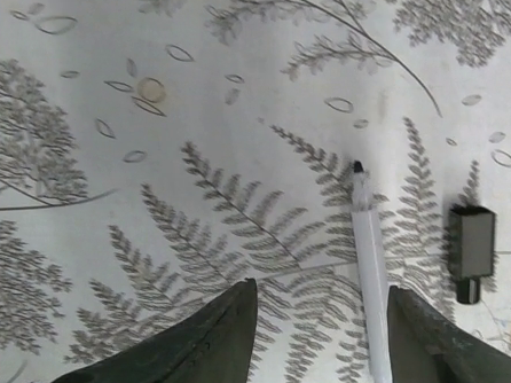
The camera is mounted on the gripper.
If you stood in front of the camera looking at it, would the short black pen cap located at [470, 253] be on your left? yes
With pixel x increasing to the right, is the short black pen cap located at [470, 253]'s x-coordinate minus the image centre's x positive or negative? positive
